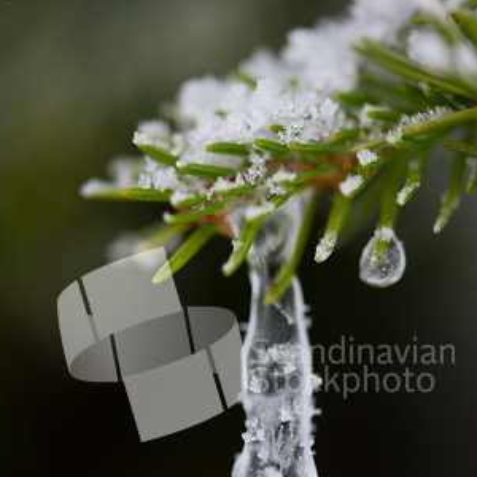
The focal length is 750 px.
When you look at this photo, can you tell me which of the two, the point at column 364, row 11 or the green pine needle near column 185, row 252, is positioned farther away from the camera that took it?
point at column 364, row 11

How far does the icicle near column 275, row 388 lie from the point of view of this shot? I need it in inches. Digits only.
4.3

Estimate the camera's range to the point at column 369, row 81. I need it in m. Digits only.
0.100

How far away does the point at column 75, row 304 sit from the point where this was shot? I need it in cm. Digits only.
11.1

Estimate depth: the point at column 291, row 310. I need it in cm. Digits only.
11.1

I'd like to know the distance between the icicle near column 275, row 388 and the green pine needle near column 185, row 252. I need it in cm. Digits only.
2.7

